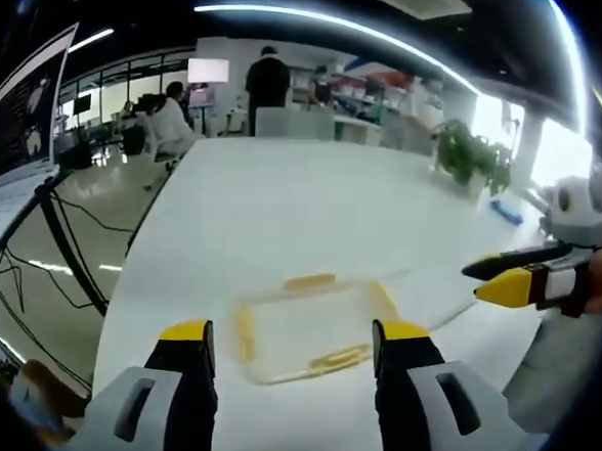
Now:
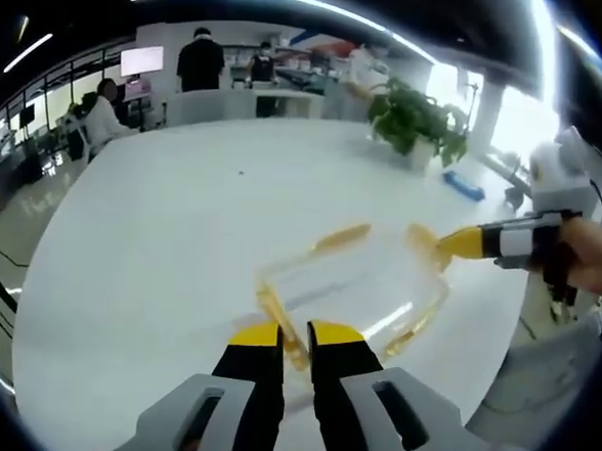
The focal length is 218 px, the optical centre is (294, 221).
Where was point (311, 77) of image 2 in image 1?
[366, 105]
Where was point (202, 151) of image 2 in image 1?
[305, 163]
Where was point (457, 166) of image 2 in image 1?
[502, 195]
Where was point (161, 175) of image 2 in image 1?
[278, 176]
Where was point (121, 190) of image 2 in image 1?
[241, 182]
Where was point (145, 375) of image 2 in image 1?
[330, 317]
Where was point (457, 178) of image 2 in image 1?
[502, 206]
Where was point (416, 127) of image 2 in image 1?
[473, 161]
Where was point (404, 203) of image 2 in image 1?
[466, 220]
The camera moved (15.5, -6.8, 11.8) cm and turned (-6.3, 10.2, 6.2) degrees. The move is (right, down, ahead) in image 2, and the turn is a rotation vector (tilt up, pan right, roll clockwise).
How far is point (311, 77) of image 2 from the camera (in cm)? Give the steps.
Match in image 1: (366, 105)
Lens distortion: too large to triangulate
Depth ≈ 337.7 cm
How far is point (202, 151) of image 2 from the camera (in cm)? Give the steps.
Match in image 1: (305, 163)
Lens distortion: too large to triangulate
Depth ≈ 57.4 cm
